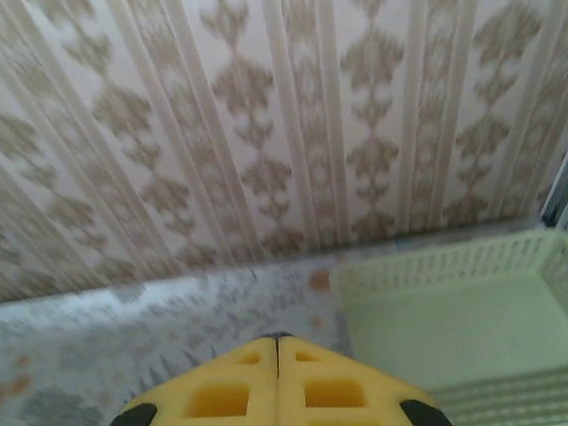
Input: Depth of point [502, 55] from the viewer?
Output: 16.9 in.
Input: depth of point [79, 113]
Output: 17.0 in.
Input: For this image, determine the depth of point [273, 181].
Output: 21.0 in.
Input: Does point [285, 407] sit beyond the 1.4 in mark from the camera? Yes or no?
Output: Yes.
